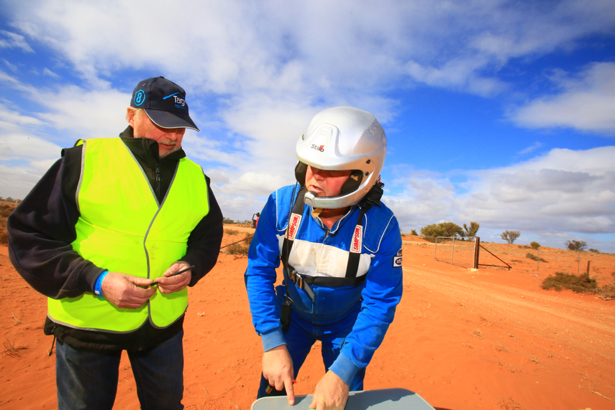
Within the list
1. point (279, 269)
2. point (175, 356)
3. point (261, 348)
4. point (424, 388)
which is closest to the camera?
point (175, 356)

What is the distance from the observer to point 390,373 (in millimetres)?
4387

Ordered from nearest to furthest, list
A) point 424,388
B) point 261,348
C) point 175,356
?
point 175,356, point 424,388, point 261,348

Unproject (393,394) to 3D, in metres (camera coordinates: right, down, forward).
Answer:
(0.45, 0.98, 1.49)

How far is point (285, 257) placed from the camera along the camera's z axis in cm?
194

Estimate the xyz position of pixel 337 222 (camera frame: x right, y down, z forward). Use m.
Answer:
(0.20, 0.12, 1.94)

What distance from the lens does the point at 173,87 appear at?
2102 millimetres

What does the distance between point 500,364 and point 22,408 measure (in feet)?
21.2

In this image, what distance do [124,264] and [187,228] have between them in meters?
0.44

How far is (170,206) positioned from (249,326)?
4549mm

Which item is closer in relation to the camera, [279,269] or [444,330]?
[444,330]

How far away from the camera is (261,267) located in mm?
1879

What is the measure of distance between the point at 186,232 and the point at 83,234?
58 centimetres

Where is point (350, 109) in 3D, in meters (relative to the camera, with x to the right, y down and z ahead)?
(0.27, -0.61, 1.82)

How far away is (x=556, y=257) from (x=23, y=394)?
112 ft

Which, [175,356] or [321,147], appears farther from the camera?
[175,356]

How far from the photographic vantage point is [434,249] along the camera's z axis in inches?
1081

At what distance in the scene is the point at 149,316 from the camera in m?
1.82

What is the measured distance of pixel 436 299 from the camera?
27.8 feet

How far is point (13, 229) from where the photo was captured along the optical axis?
1.53 metres

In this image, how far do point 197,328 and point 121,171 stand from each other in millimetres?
4620

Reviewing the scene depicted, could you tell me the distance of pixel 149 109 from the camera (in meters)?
1.97

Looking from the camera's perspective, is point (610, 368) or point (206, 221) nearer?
point (206, 221)
